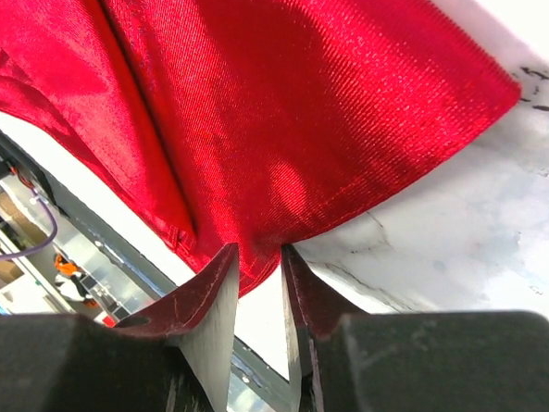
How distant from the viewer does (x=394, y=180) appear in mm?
86

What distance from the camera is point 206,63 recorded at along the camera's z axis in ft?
0.343

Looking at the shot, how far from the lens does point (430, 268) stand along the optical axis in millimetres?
103

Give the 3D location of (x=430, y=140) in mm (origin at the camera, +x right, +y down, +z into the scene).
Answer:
(31, -13, 73)

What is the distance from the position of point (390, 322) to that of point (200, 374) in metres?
0.059

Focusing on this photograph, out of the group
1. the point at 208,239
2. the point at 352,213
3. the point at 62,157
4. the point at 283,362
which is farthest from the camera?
the point at 62,157

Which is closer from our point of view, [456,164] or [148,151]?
[456,164]

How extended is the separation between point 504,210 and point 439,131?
2.4cm

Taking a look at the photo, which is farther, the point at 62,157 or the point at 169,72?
the point at 62,157

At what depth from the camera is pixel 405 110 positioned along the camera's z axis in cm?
7.3

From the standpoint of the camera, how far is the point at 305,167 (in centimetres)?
10.6

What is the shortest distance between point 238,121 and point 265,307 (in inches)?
5.25

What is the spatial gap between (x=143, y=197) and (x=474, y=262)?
14.7 cm

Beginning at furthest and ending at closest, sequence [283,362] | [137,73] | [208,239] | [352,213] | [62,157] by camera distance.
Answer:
[62,157]
[283,362]
[208,239]
[137,73]
[352,213]

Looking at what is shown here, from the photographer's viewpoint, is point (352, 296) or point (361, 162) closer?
point (361, 162)

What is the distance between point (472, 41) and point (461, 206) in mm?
37

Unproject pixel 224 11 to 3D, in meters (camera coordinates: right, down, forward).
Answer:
(-0.012, -0.047, 0.087)

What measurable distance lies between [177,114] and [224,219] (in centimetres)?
5.1

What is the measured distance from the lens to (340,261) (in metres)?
0.131

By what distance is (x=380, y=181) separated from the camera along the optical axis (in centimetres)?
8.8

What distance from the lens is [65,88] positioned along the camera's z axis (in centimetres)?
17.5

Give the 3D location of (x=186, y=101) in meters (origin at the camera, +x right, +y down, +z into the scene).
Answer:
(-0.030, -0.036, 0.124)

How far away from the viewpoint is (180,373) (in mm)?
64
